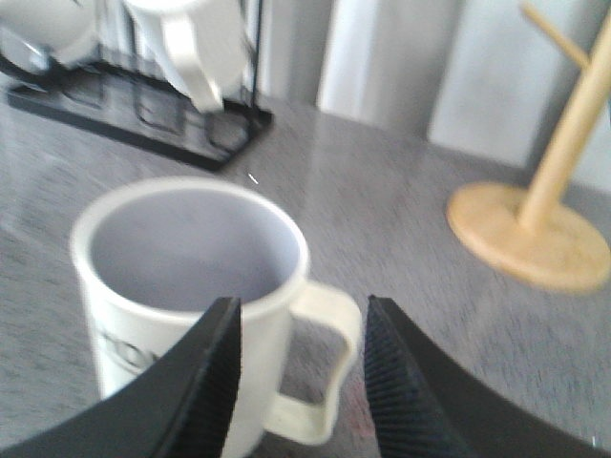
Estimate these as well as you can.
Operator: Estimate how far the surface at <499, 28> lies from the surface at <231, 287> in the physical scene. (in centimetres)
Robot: about 40.6 cm
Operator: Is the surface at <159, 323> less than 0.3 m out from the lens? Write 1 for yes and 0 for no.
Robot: 1
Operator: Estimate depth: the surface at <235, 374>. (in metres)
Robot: about 0.106 m
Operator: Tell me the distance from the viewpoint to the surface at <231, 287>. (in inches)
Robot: about 8.7 in
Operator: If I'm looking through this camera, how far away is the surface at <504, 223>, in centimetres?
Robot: about 39.3 cm
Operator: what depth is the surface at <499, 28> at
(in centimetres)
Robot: about 47.2 cm
